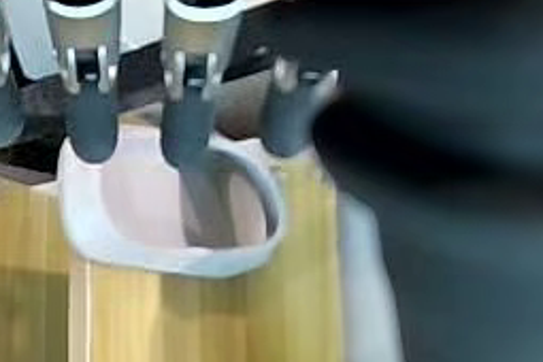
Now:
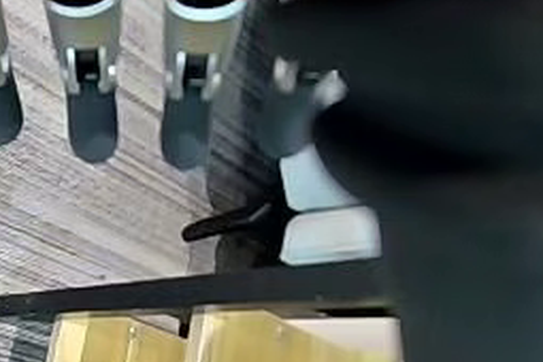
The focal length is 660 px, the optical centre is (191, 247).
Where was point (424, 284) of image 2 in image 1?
on the gripper
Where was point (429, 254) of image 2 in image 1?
on the gripper
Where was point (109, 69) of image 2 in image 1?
on the gripper
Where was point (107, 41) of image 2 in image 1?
on the gripper
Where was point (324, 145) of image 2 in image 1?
on the gripper
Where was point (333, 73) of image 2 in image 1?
on the gripper
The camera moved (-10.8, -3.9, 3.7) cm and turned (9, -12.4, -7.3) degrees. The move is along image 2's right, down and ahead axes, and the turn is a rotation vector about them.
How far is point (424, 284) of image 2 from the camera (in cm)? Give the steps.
Match in image 1: it moves with the camera, so can't triangulate
Depth: about 6.6 cm
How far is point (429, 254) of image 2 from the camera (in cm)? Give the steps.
Match in image 1: it moves with the camera, so can't triangulate
Depth: about 6.4 cm
